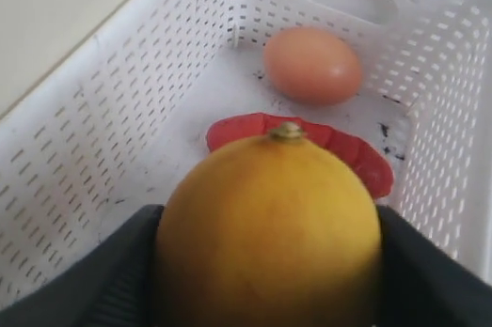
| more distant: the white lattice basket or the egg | egg |
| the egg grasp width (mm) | 55 |
